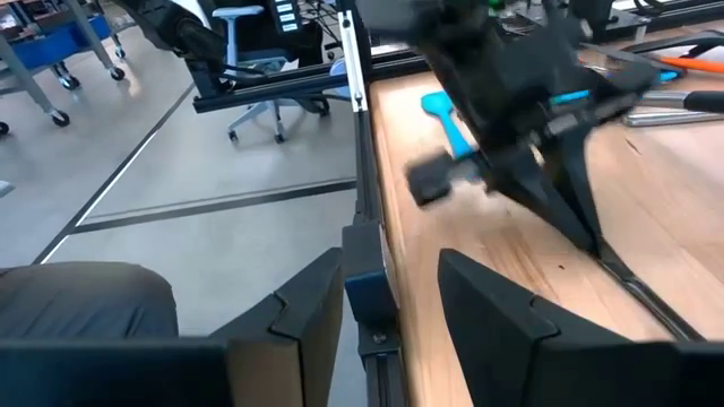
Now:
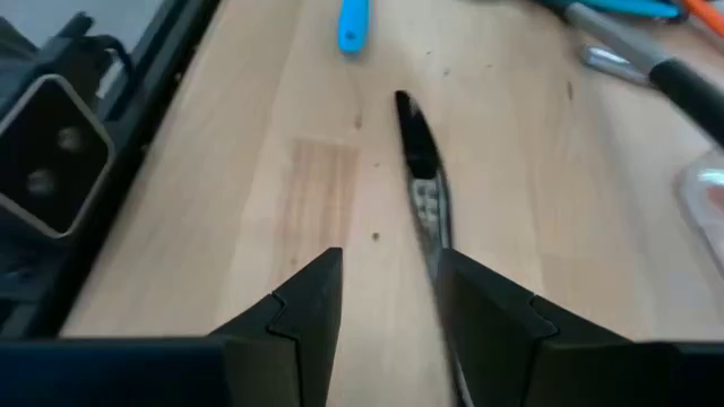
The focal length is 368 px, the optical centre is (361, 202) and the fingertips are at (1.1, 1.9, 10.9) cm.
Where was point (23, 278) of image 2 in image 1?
[382, 341]
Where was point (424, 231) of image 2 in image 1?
[591, 253]
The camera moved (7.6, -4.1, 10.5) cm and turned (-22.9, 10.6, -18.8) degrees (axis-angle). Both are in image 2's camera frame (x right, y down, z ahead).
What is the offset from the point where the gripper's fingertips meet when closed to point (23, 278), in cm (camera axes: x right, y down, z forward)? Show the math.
Match in image 1: (382, 341)
Lens distortion: small
Corrected for the turn = (382, 341) rotated by (22.9, -10.6, 18.8) degrees = (294, 179)
Shift in x = 294 - 23 = 271 px
Pixels from centre = 294 - 361 = -67 px
Depth = (focal length · move right - pixels from centre · move ahead) / shift = (368 · 7.6 - (-67) · 10.5) / 271 = (2796.8 - (-703.5)) / 271 = 3500.3 / 271 = 12.9 cm
Right of the camera ≈ -12.0 cm
Down from the camera ≈ 2.7 cm
From the fingertips = (right, down, depth) - fingertips = (-12.0, 2.7, 12.9) - (1.1, 1.9, 10.9) = (-13.1, 0.8, 2.0) cm
Between the fingers? no
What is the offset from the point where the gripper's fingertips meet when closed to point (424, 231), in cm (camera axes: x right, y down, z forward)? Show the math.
Match in image 1: (591, 253)
Lens distortion: small
Corrected for the turn = (591, 253) rotated by (22.9, -10.6, 18.8) degrees = (502, 163)
Shift in x = 502 - 424 = 78 px
Pixels from centre = 502 - 361 = 141 px
Depth = (focal length · move right - pixels from centre · move ahead) / shift = (368 · 7.6 - 141 · 10.5) / 78 = (2796.8 - 1480.5) / 78 = 1316.3 / 78 = 16.9 cm
Right of the camera = (x - centre x) · depth / focal length = (424 - 361) · 16.9 / 368 = 2.9 cm
Down from the camera = (y - centre y) · depth / focal length = (231 - 202) · 16.9 / 368 = 1.3 cm
From the fingertips = (right, down, depth) - fingertips = (2.9, 1.3, 16.9) - (1.1, 1.9, 10.9) = (1.8, -0.6, 6.0) cm
Between the fingers? no
